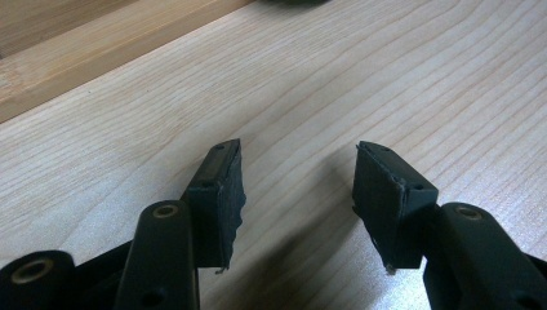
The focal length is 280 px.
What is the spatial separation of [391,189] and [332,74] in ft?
0.24

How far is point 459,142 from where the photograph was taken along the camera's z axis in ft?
0.39

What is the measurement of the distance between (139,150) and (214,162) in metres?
0.05

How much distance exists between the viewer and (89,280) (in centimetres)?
6.1

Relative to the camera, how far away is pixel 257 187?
110 millimetres

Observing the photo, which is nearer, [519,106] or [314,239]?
[314,239]

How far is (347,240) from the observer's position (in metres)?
0.10

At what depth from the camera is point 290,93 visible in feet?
0.41

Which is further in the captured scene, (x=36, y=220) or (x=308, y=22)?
(x=308, y=22)

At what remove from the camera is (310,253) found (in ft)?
0.34

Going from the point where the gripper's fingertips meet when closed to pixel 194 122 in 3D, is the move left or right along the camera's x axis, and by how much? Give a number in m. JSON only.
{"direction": "left", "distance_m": 0.044}

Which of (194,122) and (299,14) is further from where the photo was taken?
(299,14)

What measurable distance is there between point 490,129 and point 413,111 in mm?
33

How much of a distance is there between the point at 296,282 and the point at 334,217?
0.03 m

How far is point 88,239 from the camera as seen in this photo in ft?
0.34

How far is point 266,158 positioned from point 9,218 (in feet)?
0.33

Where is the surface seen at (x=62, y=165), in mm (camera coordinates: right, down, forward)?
(-86, 4, 113)

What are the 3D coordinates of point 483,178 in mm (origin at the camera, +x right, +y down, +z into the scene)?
(85, 10, 112)

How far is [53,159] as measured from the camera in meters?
0.11

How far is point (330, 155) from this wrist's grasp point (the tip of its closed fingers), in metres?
0.02

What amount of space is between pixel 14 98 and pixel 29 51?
0.02m

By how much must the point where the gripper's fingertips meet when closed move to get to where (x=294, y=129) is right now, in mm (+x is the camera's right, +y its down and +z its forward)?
(-1, -18, 6)

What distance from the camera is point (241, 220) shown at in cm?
10.5

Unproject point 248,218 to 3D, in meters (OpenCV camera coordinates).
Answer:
(-0.010, 0.024, 0.106)

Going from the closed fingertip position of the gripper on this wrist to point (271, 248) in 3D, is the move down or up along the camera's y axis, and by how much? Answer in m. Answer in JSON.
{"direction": "down", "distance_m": 0.027}
